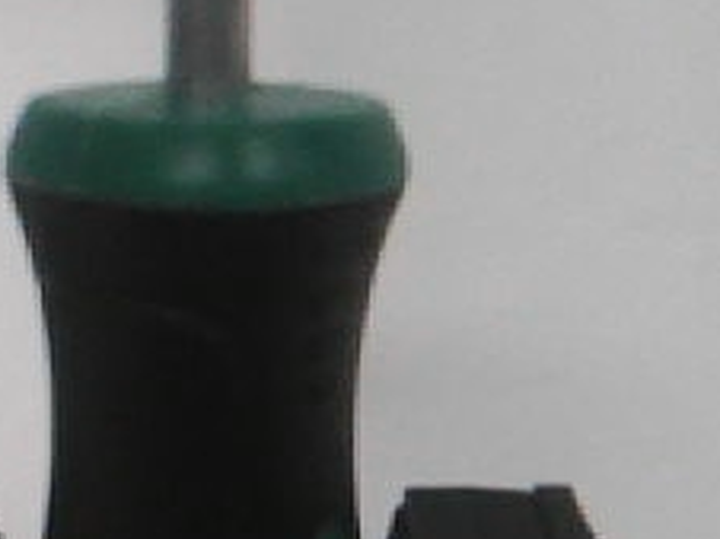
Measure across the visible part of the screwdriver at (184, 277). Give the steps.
Actual size: about 2.1 cm
Endpoints: (39, 277), (371, 277)
Size in pixels = 371 - 39 = 332 px
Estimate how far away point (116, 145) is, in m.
0.09
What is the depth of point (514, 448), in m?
0.23
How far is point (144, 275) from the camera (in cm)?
9.2
